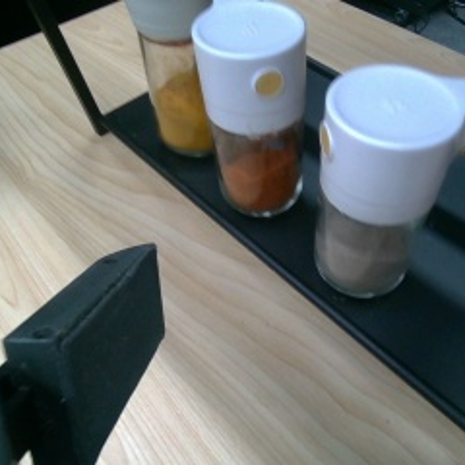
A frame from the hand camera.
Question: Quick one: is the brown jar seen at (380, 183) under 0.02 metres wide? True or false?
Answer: false

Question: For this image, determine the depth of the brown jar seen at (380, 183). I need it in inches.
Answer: 7.0 inches from the camera.

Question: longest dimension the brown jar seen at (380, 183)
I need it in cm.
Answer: I'd guess 12.5 centimetres.

